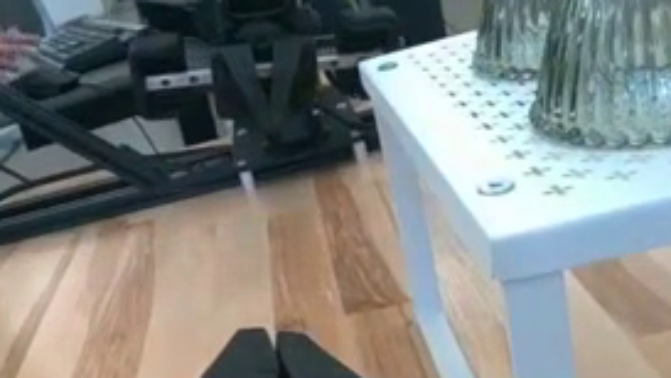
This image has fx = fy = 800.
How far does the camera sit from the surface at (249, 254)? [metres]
0.609

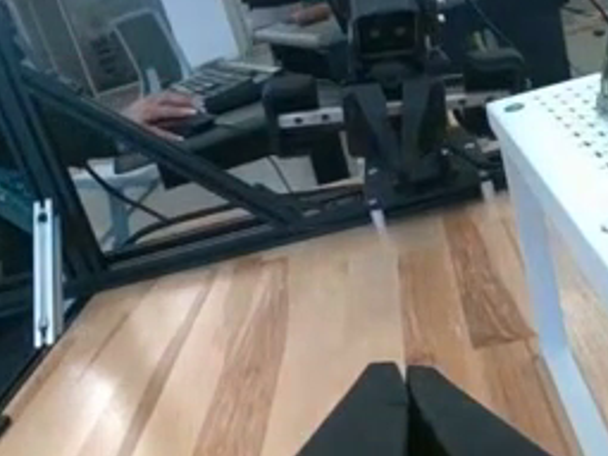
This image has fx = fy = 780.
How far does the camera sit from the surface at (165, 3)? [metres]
4.593

